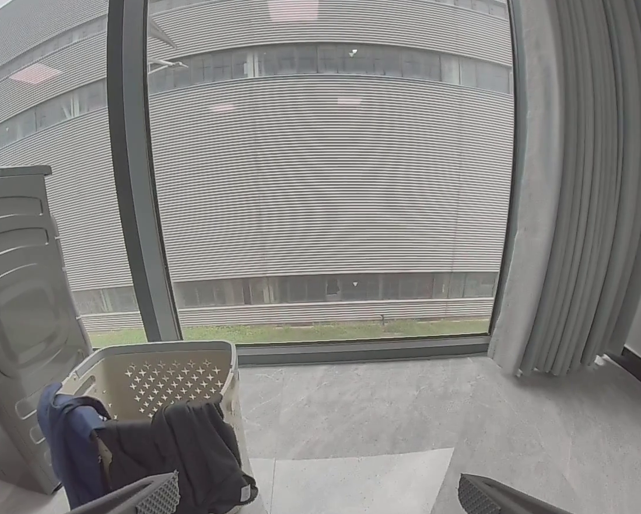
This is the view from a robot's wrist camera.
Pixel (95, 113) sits 0.98 m from the camera.
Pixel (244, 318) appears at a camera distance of 1.23 m.
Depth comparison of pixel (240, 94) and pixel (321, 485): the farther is pixel (240, 94).
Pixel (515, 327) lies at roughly 1.00 m from the camera.
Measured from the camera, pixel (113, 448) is 0.40 m away.
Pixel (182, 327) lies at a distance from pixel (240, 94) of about 0.95 m.
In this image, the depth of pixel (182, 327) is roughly 1.22 m.
